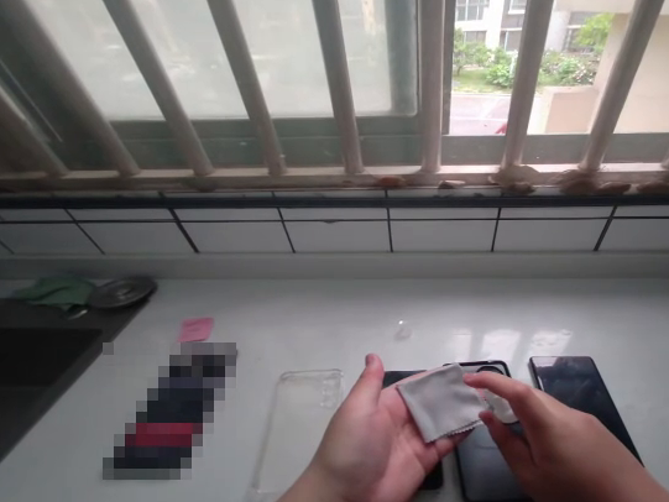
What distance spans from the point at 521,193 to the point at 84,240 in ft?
2.161

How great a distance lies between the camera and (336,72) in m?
0.420

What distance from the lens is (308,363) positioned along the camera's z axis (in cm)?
49.9

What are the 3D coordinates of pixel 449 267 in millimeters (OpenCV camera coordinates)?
(178, 33, 581)

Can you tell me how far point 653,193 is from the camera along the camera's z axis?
1.432ft

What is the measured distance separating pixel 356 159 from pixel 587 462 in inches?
17.96

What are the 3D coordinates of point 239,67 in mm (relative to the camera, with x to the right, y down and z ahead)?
(-96, -261, 439)

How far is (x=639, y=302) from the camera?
1.559 ft

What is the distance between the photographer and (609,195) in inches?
17.75

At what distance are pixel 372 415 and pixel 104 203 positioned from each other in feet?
1.766

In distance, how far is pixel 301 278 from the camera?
0.654 metres

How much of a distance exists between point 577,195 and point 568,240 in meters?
0.100

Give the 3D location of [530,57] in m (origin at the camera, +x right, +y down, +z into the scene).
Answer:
(0.201, -0.264, 0.367)

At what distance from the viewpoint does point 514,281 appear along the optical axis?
0.555 meters

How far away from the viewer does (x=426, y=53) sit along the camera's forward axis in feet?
1.276

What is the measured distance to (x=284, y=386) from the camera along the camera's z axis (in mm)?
479

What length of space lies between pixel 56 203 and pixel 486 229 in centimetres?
61.5
